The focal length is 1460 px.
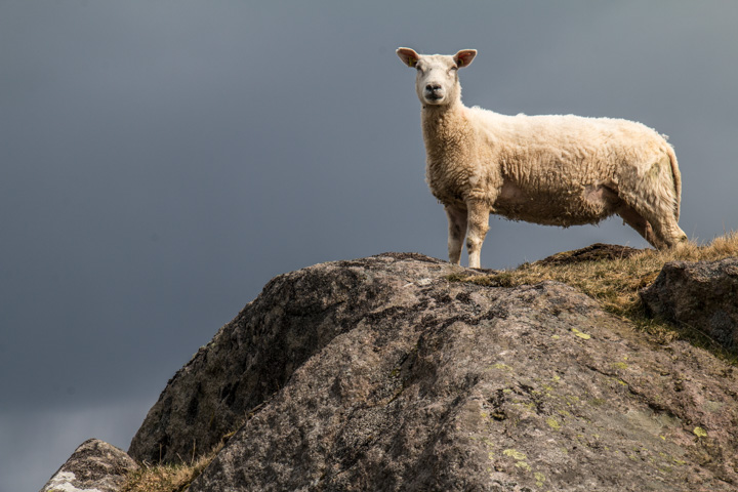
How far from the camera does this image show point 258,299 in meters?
17.1

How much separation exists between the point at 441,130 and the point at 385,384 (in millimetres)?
12364

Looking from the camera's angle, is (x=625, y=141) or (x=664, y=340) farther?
(x=625, y=141)

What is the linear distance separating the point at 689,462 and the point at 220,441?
22.2 ft

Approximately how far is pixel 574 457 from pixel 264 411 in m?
4.63

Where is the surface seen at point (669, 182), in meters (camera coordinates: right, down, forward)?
(5.08, -1.06, 24.69)

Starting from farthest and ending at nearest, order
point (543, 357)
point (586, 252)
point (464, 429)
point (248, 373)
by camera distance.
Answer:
point (586, 252) → point (248, 373) → point (543, 357) → point (464, 429)

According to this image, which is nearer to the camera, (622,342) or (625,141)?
(622,342)

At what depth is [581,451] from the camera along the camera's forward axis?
8727 mm

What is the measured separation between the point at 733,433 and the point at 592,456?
1744mm

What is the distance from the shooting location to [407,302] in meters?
13.8

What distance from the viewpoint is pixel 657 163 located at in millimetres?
24500

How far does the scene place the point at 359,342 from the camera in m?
12.9

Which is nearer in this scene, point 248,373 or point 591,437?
point 591,437

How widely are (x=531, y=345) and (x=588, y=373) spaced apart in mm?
605

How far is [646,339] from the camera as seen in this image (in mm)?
11852

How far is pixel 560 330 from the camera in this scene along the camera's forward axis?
456 inches

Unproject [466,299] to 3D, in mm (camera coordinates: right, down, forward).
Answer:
(894, 491, 13344)

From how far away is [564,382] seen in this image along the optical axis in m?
10.2

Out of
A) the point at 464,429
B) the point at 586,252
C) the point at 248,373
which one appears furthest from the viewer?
the point at 586,252

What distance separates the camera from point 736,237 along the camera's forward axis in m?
17.6

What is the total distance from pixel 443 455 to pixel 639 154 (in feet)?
54.0

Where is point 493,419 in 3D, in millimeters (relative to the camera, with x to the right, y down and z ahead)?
(776, 1083, 9109)
